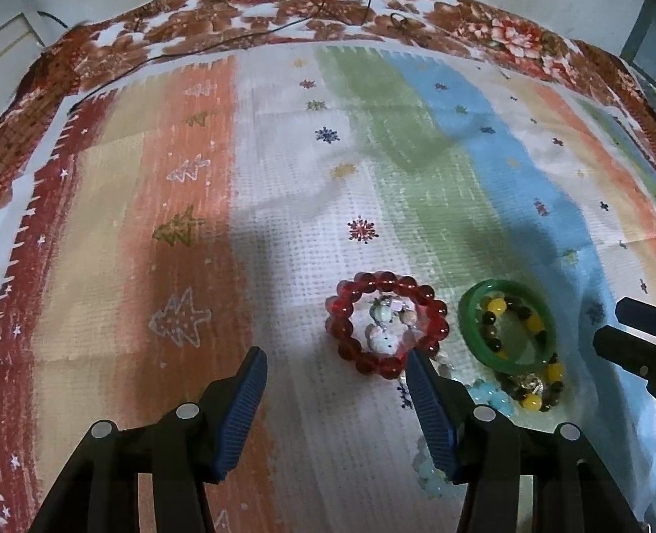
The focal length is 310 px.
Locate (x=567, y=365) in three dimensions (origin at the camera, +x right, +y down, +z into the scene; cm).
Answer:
(18.5, 7.5, 17.6)

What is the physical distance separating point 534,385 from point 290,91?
0.374 metres

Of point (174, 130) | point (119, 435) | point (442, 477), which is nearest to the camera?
point (119, 435)

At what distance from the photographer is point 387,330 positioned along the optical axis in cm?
18.3

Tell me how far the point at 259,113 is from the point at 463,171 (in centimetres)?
21.4

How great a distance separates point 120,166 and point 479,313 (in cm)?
34.2

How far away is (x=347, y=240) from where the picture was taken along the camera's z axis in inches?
8.50

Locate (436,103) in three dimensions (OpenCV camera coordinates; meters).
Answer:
(0.135, -0.206, 0.332)

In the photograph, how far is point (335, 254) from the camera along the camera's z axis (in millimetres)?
208

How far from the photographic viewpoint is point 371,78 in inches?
13.74

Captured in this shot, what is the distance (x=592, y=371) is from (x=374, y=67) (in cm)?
44.3

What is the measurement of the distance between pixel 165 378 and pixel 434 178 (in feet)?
0.856

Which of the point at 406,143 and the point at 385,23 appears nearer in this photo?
the point at 406,143

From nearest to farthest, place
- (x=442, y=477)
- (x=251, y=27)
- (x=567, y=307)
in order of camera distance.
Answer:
1. (x=442, y=477)
2. (x=567, y=307)
3. (x=251, y=27)

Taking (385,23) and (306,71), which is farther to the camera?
(385,23)

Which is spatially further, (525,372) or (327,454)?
(525,372)

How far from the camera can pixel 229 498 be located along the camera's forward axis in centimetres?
12.4

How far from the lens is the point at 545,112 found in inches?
15.24

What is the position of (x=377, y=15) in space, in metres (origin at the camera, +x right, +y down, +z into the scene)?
(0.104, -0.555, 0.507)

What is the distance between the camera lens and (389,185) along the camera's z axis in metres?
0.247

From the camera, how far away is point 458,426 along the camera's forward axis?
6.8 centimetres

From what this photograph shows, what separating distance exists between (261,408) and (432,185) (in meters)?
0.220

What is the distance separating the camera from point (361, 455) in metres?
0.145
